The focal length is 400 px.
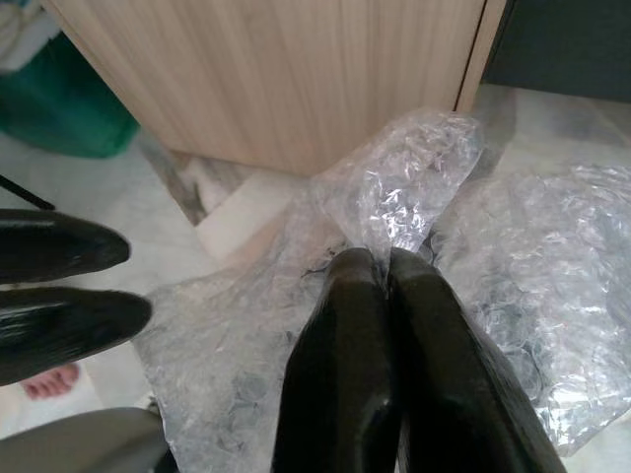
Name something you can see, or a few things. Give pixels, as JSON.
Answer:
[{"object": "clear plastic wrap", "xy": [394, 196]}]

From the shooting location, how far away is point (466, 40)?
386 mm

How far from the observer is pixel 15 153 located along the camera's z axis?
0.999 m

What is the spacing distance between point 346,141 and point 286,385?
56.7 cm

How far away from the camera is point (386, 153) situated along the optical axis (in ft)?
0.374

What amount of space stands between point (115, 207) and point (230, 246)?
0.967 feet

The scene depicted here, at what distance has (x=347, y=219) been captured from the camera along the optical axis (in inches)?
4.14

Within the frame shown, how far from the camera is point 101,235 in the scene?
16.2 centimetres

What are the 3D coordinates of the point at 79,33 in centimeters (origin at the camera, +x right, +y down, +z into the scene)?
(-33.2, -29.0, 55.8)

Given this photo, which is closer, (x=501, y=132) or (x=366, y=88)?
(x=366, y=88)

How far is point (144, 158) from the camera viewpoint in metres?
0.933

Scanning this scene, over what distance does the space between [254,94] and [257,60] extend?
6.8cm

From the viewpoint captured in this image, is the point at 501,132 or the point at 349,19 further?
the point at 501,132

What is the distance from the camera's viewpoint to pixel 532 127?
0.851 metres

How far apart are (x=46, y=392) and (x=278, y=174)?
0.607 meters

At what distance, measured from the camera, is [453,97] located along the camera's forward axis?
1.498 ft

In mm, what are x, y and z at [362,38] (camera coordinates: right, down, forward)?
(49, -212, 420)

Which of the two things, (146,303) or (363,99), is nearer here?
(146,303)
